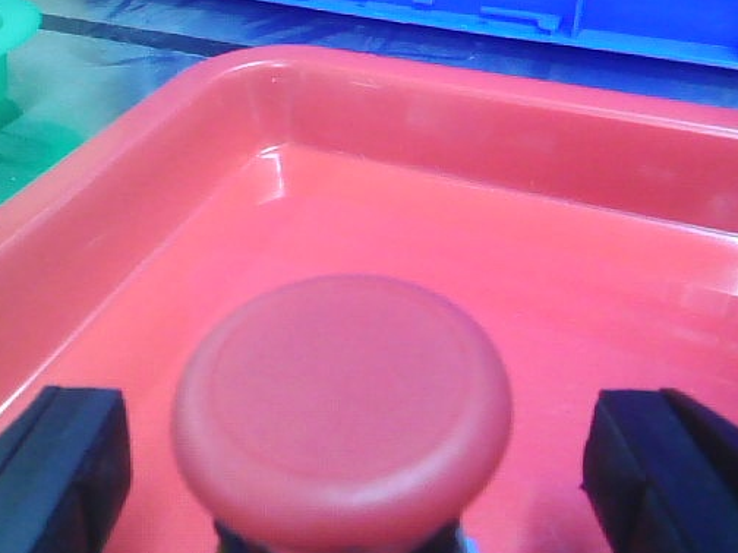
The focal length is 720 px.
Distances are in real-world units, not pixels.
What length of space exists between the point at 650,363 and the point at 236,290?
111 millimetres

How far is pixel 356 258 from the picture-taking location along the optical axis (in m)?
0.212

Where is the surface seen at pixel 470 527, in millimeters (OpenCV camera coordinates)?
(21, 51, 151)

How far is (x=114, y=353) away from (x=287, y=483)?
0.433 feet

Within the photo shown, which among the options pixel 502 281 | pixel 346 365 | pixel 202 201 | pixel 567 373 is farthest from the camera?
pixel 202 201

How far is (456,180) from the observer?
0.779 ft

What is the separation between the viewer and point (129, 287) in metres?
0.206

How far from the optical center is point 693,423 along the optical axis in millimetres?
105

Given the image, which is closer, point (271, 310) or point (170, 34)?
point (271, 310)

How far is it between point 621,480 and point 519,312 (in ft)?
0.305

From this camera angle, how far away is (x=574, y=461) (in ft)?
0.528

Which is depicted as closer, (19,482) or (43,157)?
(19,482)

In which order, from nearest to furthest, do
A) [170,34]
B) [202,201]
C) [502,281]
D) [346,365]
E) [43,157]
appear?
[346,365]
[502,281]
[202,201]
[43,157]
[170,34]

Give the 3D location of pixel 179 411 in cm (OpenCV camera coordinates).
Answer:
(-2.0, 1.5, 7.9)

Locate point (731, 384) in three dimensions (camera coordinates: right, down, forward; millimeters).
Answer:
(86, 25, 175)

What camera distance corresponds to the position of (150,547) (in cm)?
15.0

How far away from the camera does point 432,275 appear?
20.6 cm

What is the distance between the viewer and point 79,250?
0.195 metres

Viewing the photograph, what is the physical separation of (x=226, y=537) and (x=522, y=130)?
161 mm

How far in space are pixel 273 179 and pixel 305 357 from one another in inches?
6.67

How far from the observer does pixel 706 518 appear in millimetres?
87

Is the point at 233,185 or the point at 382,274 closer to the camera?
the point at 382,274

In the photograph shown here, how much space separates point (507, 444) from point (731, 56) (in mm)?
257
